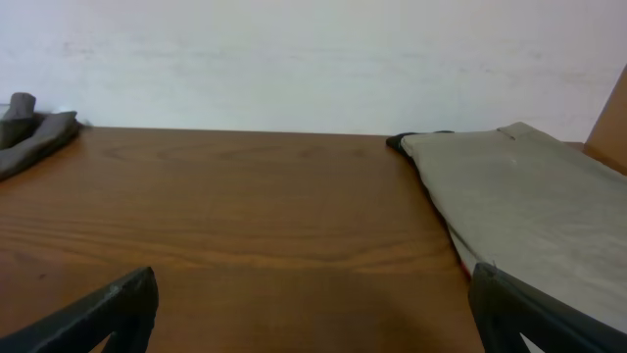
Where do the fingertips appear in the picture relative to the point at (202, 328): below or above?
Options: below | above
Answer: above
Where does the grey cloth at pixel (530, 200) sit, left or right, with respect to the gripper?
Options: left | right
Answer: right
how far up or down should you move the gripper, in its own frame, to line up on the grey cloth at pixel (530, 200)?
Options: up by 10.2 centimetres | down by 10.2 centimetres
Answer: down by 10.2 centimetres
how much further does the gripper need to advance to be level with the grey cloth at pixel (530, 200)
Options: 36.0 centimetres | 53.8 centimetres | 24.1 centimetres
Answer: 24.1 centimetres
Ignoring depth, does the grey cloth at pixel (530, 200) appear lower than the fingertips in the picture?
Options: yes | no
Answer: no
